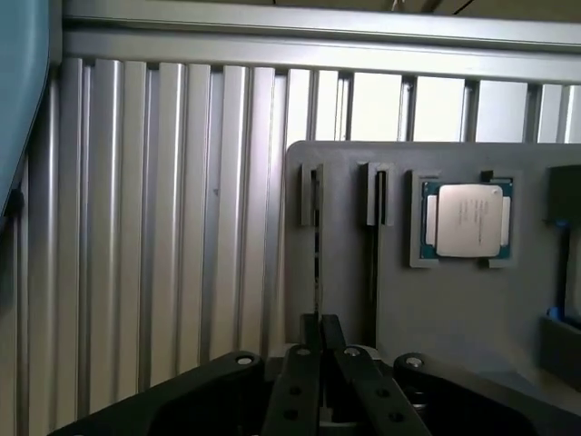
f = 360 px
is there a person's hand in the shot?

No, no hand visible.

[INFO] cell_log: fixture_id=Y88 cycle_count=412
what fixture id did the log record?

Y88

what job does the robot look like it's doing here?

It seems to be handling computer parts at a grey holder plate with its gripper.

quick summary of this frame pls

A black gripper points at a grey plate with slotted holders and a processor chip, set on a ribbed metal surface.

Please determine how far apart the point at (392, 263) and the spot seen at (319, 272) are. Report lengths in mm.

about 45 millimetres

